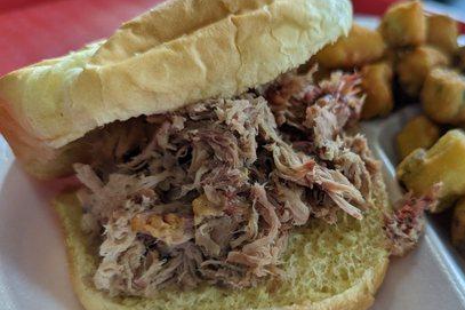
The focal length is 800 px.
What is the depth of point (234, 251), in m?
0.252
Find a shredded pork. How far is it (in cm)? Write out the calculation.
Position in the image: (225, 184)
Edges: (99, 246), (358, 116)
Apparent size = √((358 - 99)² + (246 - 116)²) = 290 px
True size ≈ 9.2 cm
Distance = focal length × true size / apparent size = 800 × 9.2 / 290 = 25.4 cm
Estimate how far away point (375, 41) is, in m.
0.315
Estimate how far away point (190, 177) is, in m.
0.256
